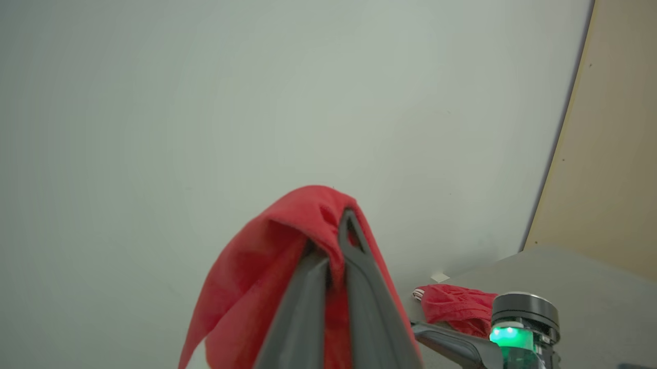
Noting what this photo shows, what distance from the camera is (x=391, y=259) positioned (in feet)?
3.093

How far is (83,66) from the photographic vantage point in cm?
40.8

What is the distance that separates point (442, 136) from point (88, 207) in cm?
100.3

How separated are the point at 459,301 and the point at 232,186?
57.8 cm

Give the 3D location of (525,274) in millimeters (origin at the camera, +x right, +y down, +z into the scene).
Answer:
(643, 262, 796)

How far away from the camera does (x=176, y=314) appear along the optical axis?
0.600 meters

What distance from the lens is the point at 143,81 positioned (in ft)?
1.493

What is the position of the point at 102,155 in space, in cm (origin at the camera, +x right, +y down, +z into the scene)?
(-42.5, -7.5, 45.5)

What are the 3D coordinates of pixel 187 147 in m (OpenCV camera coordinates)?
(-0.297, -0.100, 0.523)

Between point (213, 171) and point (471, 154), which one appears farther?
point (471, 154)

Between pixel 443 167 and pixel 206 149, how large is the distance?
80.9 cm

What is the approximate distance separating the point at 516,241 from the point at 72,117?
1951mm

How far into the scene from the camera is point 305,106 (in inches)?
24.50

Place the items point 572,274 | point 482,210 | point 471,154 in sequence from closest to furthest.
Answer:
point 572,274 < point 471,154 < point 482,210

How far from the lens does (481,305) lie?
524mm

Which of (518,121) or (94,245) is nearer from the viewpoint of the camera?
(94,245)

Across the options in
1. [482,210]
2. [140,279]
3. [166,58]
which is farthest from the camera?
[482,210]

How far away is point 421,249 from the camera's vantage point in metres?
1.020

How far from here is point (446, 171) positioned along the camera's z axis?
37.96 inches

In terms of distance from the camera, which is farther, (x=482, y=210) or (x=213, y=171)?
(x=482, y=210)

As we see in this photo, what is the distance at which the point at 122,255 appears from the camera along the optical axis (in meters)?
0.513

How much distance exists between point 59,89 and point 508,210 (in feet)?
5.642

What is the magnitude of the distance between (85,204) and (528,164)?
174.0 cm
